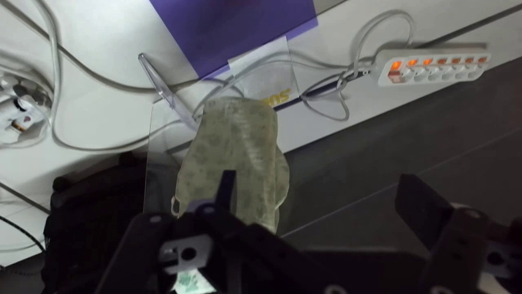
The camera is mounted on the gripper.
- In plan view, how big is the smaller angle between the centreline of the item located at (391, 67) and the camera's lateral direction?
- 6°.
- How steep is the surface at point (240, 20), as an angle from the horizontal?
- 1°.
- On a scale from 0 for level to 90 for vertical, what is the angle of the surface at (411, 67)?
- 4°.
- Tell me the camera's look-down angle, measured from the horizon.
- 43°.
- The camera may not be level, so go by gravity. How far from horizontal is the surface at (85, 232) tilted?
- 64°.
